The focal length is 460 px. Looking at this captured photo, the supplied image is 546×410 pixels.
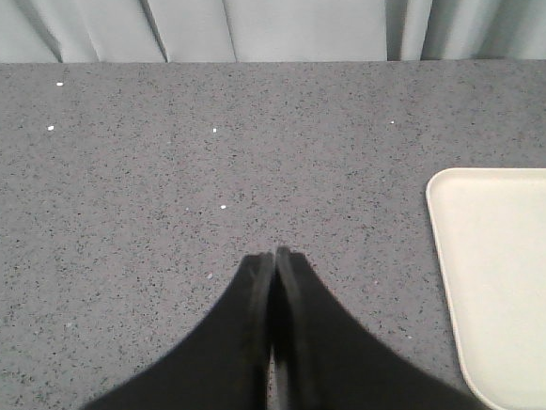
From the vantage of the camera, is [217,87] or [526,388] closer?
[526,388]

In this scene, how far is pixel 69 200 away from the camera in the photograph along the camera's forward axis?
1.518ft

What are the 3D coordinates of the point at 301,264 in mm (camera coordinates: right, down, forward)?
(7, 14, 111)

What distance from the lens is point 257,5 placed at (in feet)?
1.728

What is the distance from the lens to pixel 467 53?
577 mm

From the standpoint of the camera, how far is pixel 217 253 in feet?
1.382

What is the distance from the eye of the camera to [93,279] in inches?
16.19

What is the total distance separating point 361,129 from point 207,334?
0.450 meters

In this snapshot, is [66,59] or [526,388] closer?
[526,388]

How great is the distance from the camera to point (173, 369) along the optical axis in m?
0.069

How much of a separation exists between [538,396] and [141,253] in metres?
0.335

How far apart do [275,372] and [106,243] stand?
35.6cm

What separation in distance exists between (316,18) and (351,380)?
1.714ft

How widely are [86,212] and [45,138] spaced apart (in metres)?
0.124

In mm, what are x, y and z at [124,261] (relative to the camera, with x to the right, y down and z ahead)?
(-134, 51, 420)

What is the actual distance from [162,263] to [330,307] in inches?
13.66

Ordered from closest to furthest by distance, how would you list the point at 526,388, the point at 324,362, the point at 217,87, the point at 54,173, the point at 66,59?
the point at 324,362 → the point at 526,388 → the point at 54,173 → the point at 217,87 → the point at 66,59

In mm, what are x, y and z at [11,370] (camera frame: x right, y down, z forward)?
(-203, 128, 369)

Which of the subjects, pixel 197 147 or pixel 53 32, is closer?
pixel 197 147

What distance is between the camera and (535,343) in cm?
36.2

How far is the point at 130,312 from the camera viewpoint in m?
0.393

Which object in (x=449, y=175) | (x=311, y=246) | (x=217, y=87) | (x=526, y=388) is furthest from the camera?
(x=217, y=87)

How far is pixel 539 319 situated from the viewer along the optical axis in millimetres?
373
